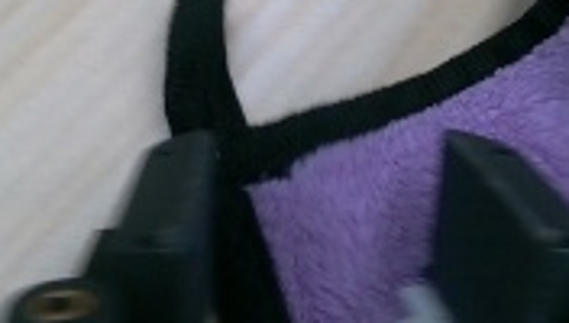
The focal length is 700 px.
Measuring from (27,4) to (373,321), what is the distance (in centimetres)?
9.4

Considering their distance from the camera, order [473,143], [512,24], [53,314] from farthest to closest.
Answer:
[512,24] > [473,143] > [53,314]

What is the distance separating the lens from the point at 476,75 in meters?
0.11

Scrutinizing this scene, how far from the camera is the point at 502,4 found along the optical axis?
0.417 ft

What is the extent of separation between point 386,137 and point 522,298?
0.113ft

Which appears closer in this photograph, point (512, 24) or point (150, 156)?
point (150, 156)

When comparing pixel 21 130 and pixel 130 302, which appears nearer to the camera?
pixel 130 302

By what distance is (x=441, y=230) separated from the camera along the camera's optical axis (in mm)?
94

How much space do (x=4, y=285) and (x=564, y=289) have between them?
8.5 cm

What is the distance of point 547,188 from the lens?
0.08 m

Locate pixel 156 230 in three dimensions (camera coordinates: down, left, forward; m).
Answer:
(0.007, 0.014, 0.075)

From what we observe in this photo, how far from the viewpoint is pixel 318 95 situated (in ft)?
0.37

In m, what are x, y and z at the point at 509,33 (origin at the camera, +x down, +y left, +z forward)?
(-0.021, -0.037, 0.115)

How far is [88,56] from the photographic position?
0.13 m

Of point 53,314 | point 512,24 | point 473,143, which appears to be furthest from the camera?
point 512,24

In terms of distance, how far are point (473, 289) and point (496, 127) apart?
2.9 cm

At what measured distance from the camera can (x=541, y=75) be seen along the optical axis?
0.359ft

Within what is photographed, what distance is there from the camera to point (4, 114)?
127mm

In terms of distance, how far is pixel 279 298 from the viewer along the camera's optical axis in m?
0.09

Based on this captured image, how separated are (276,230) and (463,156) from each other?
27mm

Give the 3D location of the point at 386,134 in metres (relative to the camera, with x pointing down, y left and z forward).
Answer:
(-0.004, -0.015, 0.104)

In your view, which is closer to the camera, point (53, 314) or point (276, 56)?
point (53, 314)
